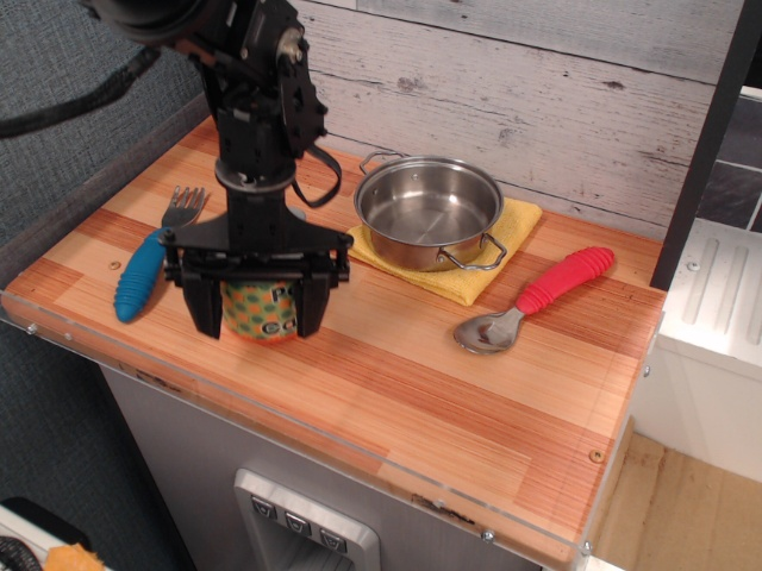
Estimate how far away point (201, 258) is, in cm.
39.1
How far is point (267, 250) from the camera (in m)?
0.381
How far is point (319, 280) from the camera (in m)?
0.395
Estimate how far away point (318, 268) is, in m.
0.397
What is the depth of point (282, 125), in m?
0.341
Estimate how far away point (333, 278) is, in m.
0.408
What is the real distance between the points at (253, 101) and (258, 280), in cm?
10.5
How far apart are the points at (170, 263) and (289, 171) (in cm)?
8.8
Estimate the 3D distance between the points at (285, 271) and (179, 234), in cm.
6.0
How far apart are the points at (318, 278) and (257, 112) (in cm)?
10.1
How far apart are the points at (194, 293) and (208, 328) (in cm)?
2.9
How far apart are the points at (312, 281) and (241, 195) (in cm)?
6.5
